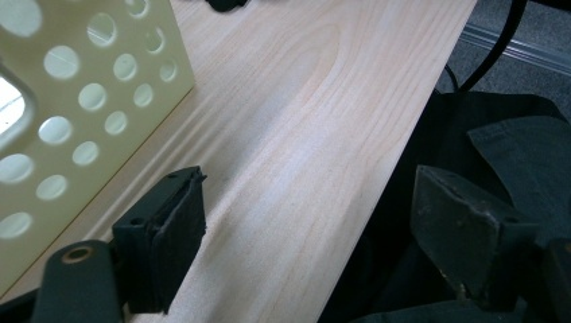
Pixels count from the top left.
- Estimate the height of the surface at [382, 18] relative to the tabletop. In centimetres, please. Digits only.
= 0.0
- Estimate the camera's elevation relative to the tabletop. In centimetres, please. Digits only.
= 11.3
